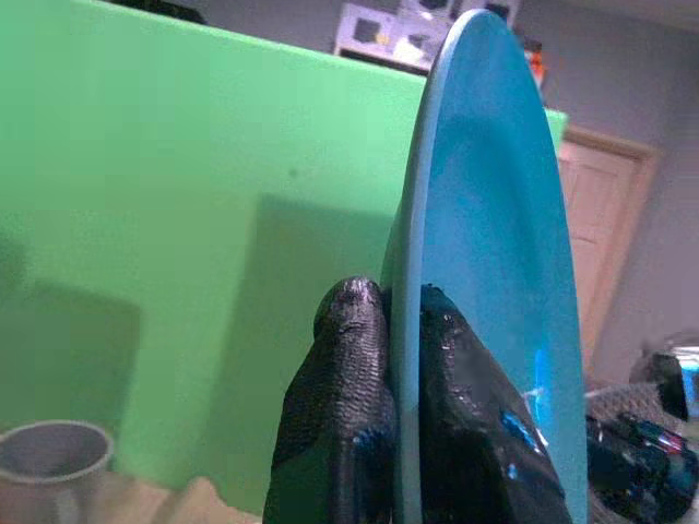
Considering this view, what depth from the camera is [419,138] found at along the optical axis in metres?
0.079

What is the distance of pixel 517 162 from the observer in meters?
0.188

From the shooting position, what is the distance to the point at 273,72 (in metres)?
0.429

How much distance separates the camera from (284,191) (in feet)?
1.438

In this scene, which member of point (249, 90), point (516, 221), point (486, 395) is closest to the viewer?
point (486, 395)

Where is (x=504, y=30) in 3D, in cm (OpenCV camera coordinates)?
(4.6, -7.3, 13.6)

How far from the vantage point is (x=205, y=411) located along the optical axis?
1.475 ft

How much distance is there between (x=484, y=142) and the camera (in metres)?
0.169

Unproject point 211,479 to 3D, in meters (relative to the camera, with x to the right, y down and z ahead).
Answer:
(-0.148, 0.222, 0.457)

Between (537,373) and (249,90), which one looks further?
(249,90)

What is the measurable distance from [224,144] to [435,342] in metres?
0.414

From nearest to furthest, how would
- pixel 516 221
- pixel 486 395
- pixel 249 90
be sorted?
pixel 486 395
pixel 516 221
pixel 249 90

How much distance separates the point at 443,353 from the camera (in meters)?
0.067

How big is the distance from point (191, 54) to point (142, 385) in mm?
335

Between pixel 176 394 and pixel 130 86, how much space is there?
311 mm

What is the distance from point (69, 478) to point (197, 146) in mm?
303

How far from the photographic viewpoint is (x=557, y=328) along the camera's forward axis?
22.4 centimetres

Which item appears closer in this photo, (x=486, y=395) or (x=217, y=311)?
(x=486, y=395)

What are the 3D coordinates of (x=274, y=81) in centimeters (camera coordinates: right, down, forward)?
(-7.8, -17.9, 43.0)

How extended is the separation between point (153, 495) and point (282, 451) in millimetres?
479

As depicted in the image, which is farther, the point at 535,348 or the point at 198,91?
the point at 198,91

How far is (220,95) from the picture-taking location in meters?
0.433

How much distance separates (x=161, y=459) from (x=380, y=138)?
39.5 cm
